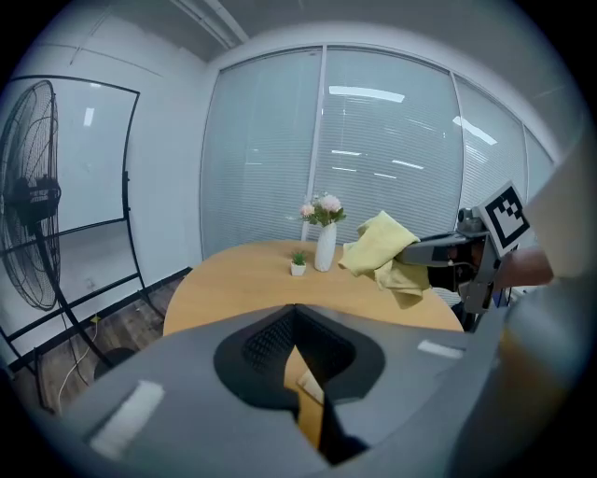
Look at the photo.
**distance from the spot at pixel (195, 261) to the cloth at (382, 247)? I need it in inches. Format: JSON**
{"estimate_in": 68.7}

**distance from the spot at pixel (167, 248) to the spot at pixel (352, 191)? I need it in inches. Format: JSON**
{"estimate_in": 66.3}

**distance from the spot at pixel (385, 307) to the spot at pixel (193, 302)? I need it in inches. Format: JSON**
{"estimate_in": 21.6}

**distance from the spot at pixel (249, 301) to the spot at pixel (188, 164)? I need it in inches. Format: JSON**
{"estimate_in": 56.8}

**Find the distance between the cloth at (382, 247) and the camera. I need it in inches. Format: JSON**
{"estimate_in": 7.5}

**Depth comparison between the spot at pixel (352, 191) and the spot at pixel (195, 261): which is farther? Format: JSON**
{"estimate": "spot at pixel (195, 261)"}

